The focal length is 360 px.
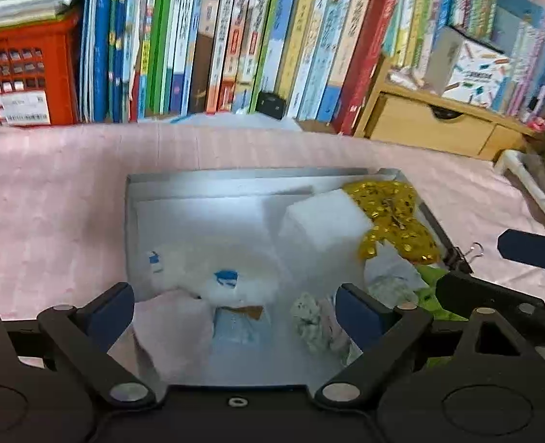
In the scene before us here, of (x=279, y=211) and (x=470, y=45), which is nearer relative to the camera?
(x=279, y=211)

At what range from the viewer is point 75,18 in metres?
0.28

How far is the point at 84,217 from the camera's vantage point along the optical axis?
0.29m

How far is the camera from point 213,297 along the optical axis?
0.685ft

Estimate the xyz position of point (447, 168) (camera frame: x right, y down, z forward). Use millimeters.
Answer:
(265, -76, 496)

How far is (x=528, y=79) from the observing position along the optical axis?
1.568ft

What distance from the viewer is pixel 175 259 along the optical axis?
214 mm

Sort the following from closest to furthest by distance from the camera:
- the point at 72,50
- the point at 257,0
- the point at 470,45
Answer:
the point at 72,50, the point at 257,0, the point at 470,45

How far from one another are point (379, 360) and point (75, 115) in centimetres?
40.5

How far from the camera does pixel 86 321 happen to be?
93 millimetres

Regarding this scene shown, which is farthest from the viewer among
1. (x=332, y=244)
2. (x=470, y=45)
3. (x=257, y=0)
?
(x=470, y=45)

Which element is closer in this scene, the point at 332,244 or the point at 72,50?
the point at 332,244

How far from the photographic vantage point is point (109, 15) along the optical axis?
11.95 inches

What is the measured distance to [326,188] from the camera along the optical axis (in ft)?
1.23

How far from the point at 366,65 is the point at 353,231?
0.824 feet

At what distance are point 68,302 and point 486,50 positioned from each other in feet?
1.94

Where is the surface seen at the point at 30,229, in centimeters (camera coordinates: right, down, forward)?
(-20.8, 1.0, 26.2)

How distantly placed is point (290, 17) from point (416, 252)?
0.31 metres

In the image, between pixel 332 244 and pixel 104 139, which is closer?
pixel 332 244

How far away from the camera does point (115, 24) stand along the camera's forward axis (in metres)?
0.31

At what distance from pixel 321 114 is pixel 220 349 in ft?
1.22

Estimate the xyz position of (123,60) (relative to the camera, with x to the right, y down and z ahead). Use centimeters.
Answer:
(-16.1, -17.5, 34.3)

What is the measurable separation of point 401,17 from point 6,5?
0.49 metres
